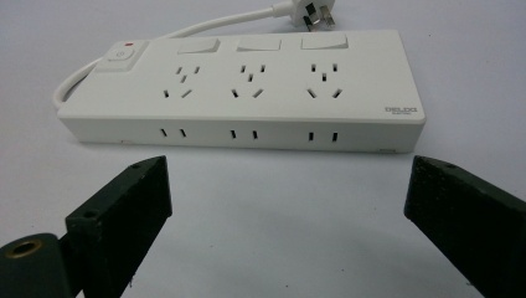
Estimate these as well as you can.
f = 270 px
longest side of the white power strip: 210 mm
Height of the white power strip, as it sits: 27 mm
